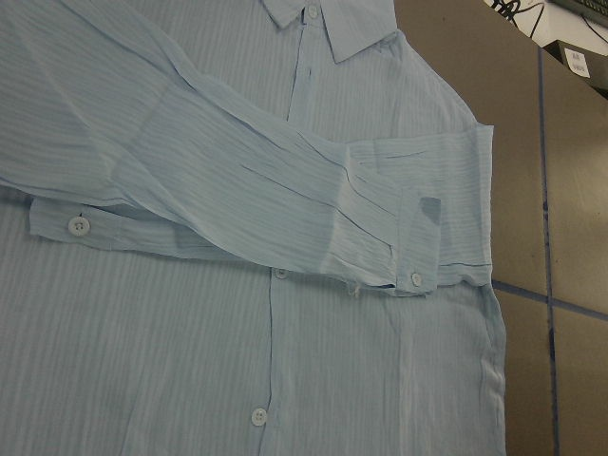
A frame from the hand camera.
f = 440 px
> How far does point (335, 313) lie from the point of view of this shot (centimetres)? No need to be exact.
38 centimetres
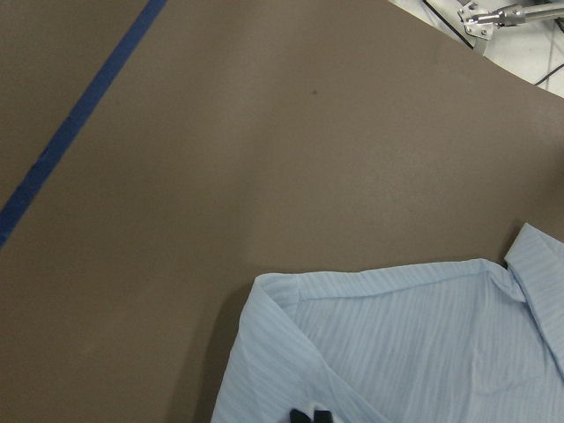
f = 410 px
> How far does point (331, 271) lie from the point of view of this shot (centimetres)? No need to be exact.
25 centimetres
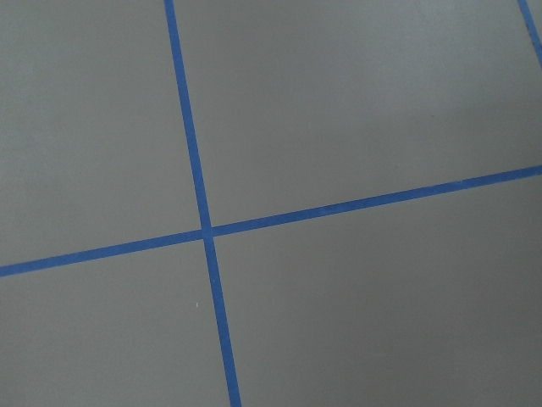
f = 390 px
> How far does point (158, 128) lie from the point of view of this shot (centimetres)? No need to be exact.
41 centimetres
